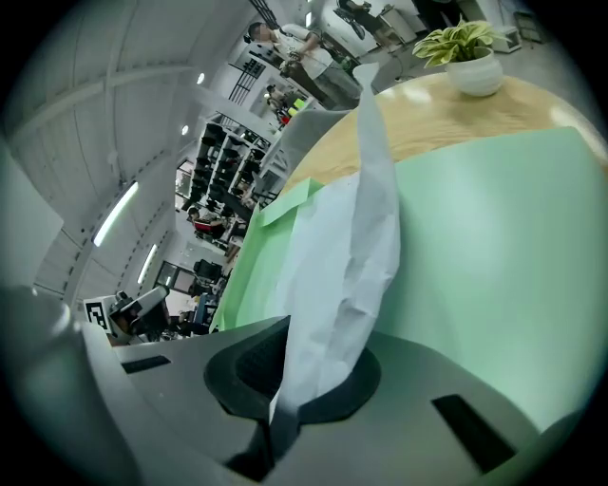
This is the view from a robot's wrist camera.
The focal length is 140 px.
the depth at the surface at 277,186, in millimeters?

2863 millimeters.

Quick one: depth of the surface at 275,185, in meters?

3.062 meters.

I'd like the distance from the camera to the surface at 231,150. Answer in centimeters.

194.9 centimeters.

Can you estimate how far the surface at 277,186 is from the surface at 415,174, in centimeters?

305.2 centimeters.

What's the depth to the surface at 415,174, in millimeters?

100 millimeters.

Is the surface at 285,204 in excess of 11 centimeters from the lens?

Yep.

